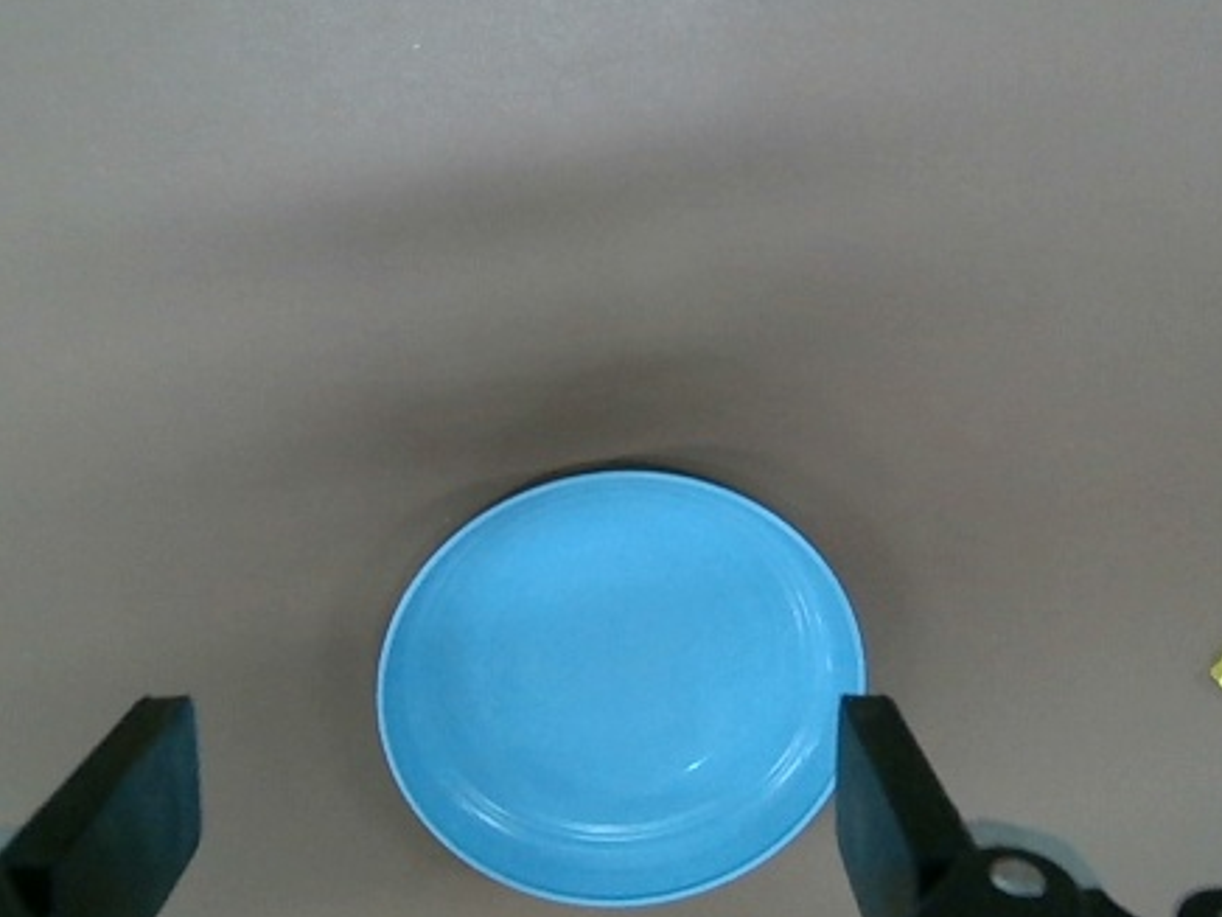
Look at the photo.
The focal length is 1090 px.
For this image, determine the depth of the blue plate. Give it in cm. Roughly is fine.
46 centimeters
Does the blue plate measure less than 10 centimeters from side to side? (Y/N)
N
